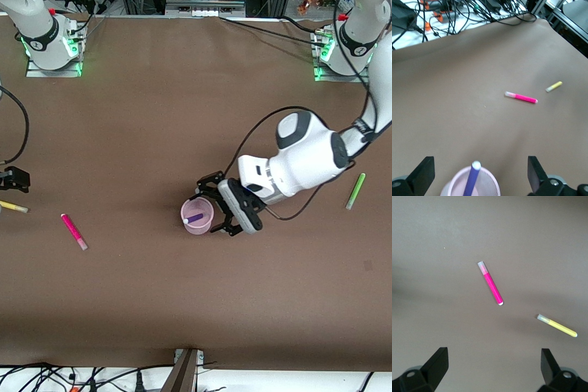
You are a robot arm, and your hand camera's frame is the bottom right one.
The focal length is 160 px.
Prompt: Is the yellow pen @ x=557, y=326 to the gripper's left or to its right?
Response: right

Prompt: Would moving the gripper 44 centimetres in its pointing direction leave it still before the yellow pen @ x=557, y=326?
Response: no

